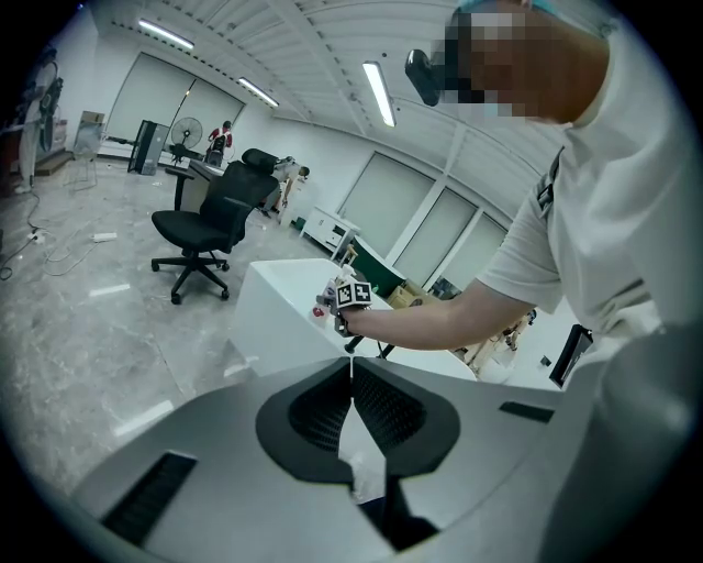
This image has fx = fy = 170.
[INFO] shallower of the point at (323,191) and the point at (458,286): The point at (458,286)
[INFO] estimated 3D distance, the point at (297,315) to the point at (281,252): 2.0 m
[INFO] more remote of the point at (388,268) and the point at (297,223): The point at (297,223)
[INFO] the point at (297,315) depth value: 0.6 m
